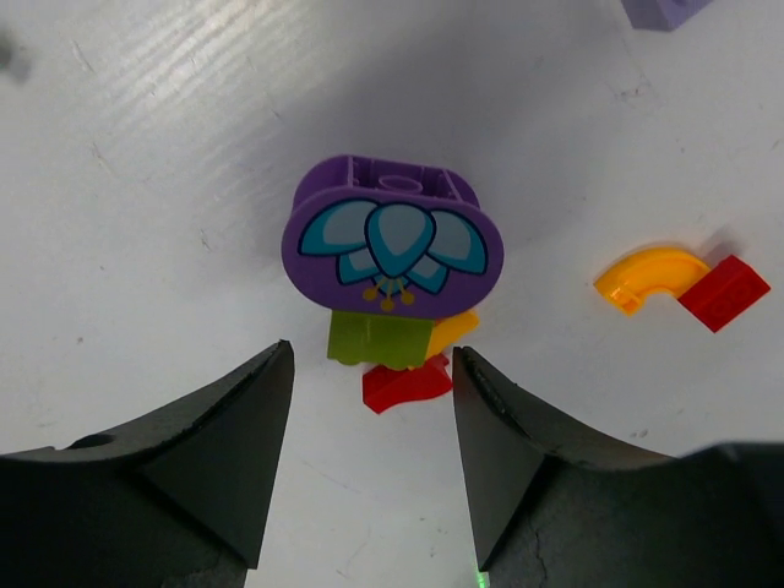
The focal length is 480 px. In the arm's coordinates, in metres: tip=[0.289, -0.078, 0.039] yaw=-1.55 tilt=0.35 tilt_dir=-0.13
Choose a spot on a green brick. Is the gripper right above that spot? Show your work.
Green brick: pixel (393, 342)
Where the gripper would land: (371, 343)
Gap right in the image ≈ 0.007 m
Gap up in the image ≈ 0.001 m
Image right, in the arm's axes = (cos(yaw), sin(yaw)) = (cos(-1.55), sin(-1.55)) = (0.021, -1.000)
Image up, in the arm's axes = (-sin(yaw), cos(yaw)) = (1.000, 0.021)
Move = gap right × image right + gap up × image up = 0.007 × (0.021, -1.000) + 0.001 × (1.000, 0.021) = (0.001, -0.007) m
Target = tip + move = (0.289, -0.078) + (0.001, -0.007) = (0.290, -0.085) m
Distance to move = √(0.001² + (-0.007)²) = 0.007 m
Lined up (within 0.02 m)? 0.007 < 0.02, so yes
